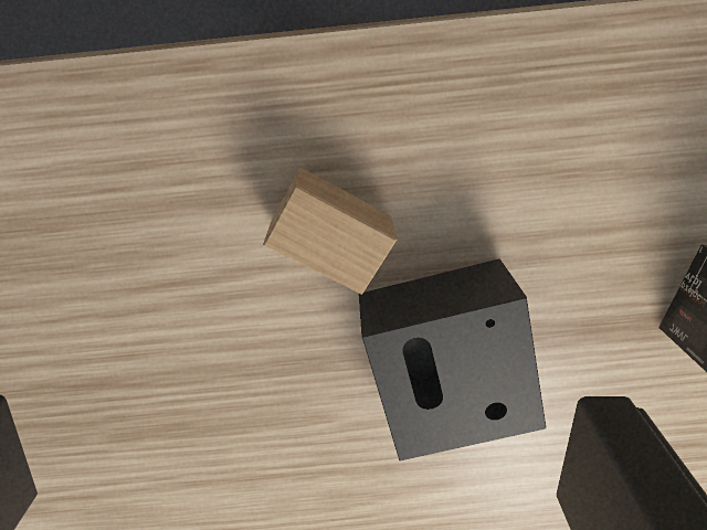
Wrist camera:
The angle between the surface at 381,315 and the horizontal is 90°.
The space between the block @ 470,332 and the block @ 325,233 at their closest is 1.4 cm.
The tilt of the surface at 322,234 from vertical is 90°.
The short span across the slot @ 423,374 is 1.3 cm.
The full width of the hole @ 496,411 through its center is 1.0 cm.
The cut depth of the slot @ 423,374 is 2.3 cm.
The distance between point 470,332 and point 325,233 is 7.4 cm.
